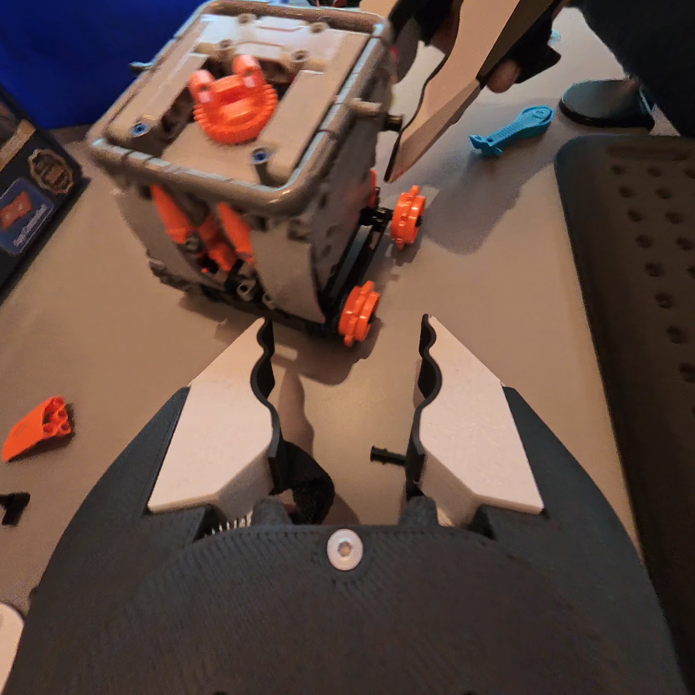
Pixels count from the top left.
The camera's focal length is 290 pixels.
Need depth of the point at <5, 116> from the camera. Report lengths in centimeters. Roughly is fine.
approximately 21 centimeters
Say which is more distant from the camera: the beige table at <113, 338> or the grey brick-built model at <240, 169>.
the beige table
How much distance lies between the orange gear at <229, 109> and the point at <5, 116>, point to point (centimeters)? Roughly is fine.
approximately 24 centimeters
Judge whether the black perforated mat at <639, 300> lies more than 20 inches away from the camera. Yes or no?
no
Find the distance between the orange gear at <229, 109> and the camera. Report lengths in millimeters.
approximately 102 millimeters
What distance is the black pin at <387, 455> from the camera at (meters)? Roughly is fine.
approximately 0.16 meters
